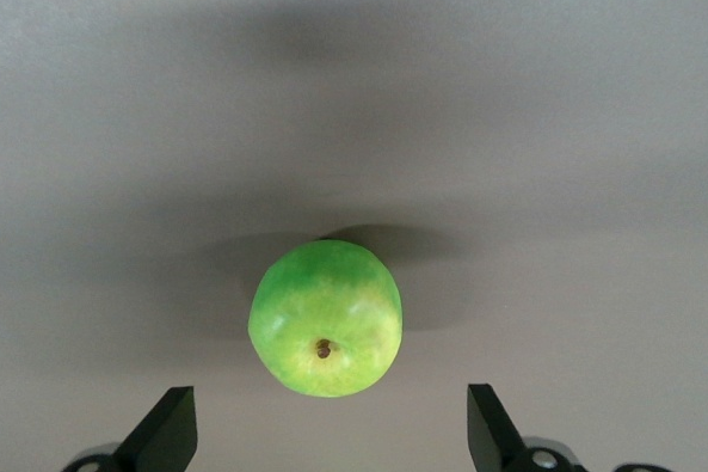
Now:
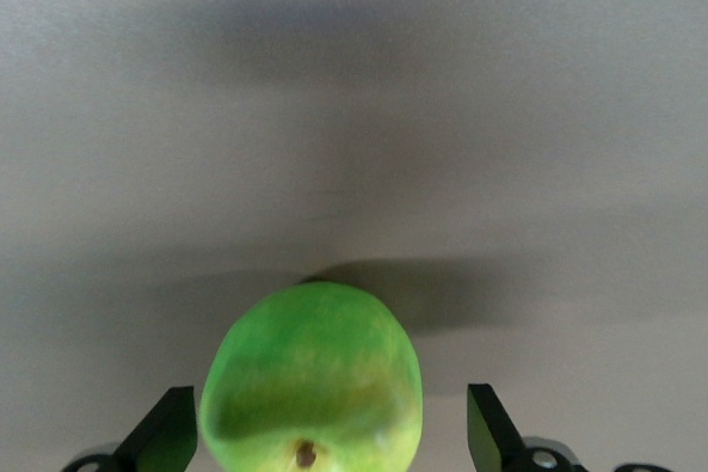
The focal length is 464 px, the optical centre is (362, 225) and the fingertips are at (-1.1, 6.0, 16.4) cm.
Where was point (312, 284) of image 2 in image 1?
[326, 241]
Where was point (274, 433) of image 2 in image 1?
[302, 332]
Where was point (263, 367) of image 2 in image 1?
[297, 289]
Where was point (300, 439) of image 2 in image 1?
[320, 337]
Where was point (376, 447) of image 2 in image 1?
[371, 343]
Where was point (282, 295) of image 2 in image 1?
[305, 246]
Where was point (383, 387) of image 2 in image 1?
[376, 304]
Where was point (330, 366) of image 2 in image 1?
[342, 287]
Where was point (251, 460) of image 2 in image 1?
[286, 351]
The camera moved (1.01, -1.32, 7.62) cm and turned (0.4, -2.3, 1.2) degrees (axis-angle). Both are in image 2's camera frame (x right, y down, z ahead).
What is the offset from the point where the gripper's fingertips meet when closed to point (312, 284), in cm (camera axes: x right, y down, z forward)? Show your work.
Match in image 1: (326, 241)
Lens distortion: small
Corrected for the turn = (326, 241) rotated by (-0.4, 2.3, -1.2) degrees = (345, 245)
Parallax in y = 245 − 284 = -39 px
Pixels from centre = 245 − 225 = 20 px
Depth = (focal length × move down − pixels from centre × move ahead) ÷ parallax = (464 × (-1.32) − 20 × 7.62) ÷ (-39) = (-612.48 − 152.4) ÷ (-39) = -764.88 ÷ (-39) = 19.6 cm
Right of the camera = (x − centre x) × depth ÷ focal length = (312 − 362) × 19.6 ÷ 464 = -2.1 cm
Down from the camera = (y − centre y) × depth ÷ focal length = (284 − 225) × 19.6 ÷ 464 = 2.5 cm
From the fingertips = (right, down, depth) − fingertips = (-2.1, 2.5, 19.6) − (-1.1, 6.0, 16.4) = (-1.0, -3.5, 3.2) cm
Between the fingers? no
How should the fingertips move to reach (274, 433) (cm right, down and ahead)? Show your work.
Match in image 1: (302, 332)
Lens distortion: small
Corrected for the turn = (302, 332) rotated by (-0.4, 2.3, -1.2) degrees = (323, 336)
Parallax in y = 336 − 433 = -97 px
Pixels from centre = 336 − 225 = 111 px
Depth = (focal length × move down − pixels from centre × move ahead) ÷ parallax = (464 × (-1.32) − 111 × 7.62) ÷ (-97) = (-612.48 − 845.82) ÷ (-97) = -1458.3 ÷ (-97) = 15.0 cm
Right of the camera = (x − centre x) × depth ÷ focal length = (274 − 362) × 15.0 ÷ 464 = -2.8 cm
Down from the camera = (y − centre y) × depth ÷ focal length = (433 − 225) × 15.0 ÷ 464 = 6.7 cm
From the fingertips = (right, down, depth) − fingertips = (-2.8, 6.7, 15.0) − (-1.1, 6.0, 16.4) = (-1.7, 0.7, -1.4) cm
Between the fingers? yes
